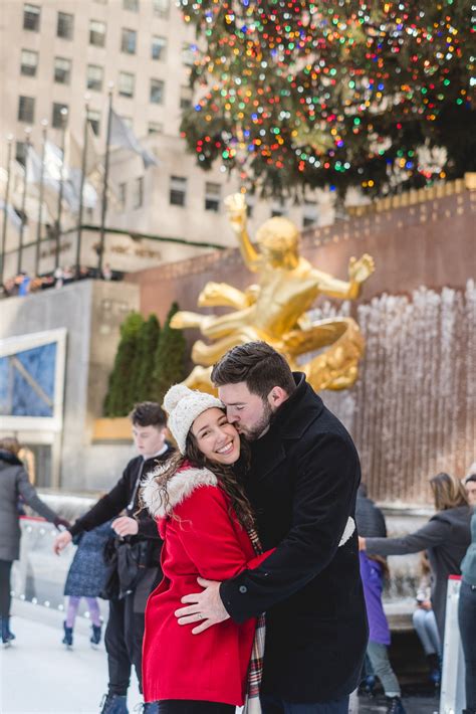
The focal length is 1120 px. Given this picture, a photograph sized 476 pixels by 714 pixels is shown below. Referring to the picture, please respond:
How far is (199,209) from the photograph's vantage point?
107 ft

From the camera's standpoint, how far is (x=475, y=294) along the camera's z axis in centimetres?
1227

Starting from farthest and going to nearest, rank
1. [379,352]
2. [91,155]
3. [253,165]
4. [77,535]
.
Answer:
[91,155]
[253,165]
[379,352]
[77,535]

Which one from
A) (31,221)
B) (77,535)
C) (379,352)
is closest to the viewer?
(77,535)

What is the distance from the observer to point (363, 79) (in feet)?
49.5

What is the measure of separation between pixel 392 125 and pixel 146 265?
8976 millimetres

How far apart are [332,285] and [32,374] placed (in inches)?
335

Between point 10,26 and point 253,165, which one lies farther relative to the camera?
point 10,26

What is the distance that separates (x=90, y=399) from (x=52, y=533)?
879cm

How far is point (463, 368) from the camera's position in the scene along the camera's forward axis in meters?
12.2

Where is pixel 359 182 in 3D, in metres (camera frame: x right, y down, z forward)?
(1.97, -2.83, 18.28)

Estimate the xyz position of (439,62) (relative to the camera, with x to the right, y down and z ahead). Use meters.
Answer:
(2.44, -3.57, 13.64)

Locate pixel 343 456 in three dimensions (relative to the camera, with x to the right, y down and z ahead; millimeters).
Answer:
(275, 257, 2922)

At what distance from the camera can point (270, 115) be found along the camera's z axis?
51.4 ft

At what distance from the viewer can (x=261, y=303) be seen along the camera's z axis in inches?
508

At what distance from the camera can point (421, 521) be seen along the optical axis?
32.0 feet

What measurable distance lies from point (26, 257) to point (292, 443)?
32.6 metres

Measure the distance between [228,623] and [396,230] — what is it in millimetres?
11063

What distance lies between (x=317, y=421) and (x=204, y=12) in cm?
1314

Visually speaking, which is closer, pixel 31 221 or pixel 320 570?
pixel 320 570

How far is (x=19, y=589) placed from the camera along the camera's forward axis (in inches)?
394

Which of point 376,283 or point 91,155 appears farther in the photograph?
point 91,155

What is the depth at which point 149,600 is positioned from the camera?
9.99ft
